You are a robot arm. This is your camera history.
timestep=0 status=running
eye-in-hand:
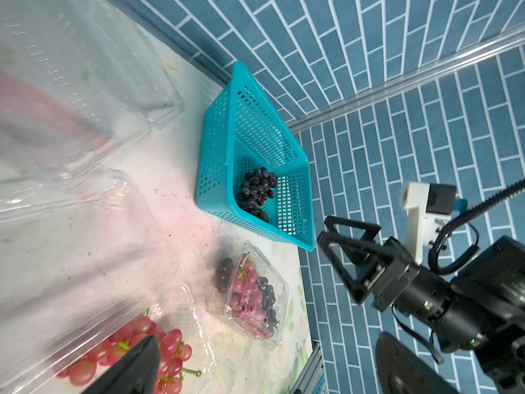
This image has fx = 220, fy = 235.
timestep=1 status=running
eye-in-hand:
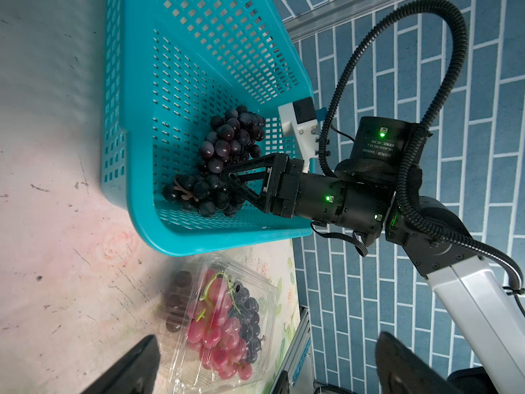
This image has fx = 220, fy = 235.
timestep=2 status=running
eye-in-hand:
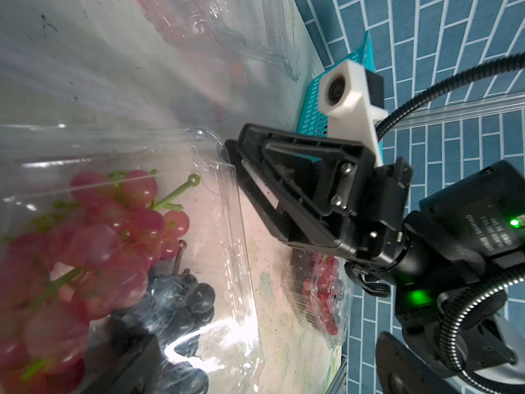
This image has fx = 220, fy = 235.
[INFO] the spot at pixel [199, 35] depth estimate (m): 0.208
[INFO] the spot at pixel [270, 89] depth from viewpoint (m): 0.310
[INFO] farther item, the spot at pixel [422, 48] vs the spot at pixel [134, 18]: spot at pixel [422, 48]
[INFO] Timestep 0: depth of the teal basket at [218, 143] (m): 0.366
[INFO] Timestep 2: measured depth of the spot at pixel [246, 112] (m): 0.263
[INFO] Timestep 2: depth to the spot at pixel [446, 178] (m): 0.630
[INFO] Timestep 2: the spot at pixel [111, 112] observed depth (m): 0.146
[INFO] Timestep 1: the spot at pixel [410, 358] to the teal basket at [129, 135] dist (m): 0.148
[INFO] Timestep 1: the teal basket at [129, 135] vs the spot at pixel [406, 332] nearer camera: teal basket at [129, 135]
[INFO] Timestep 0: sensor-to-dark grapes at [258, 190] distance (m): 0.484
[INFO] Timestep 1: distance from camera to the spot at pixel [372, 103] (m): 0.512
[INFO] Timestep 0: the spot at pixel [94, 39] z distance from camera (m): 0.292
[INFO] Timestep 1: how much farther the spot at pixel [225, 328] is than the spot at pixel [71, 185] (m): 0.052
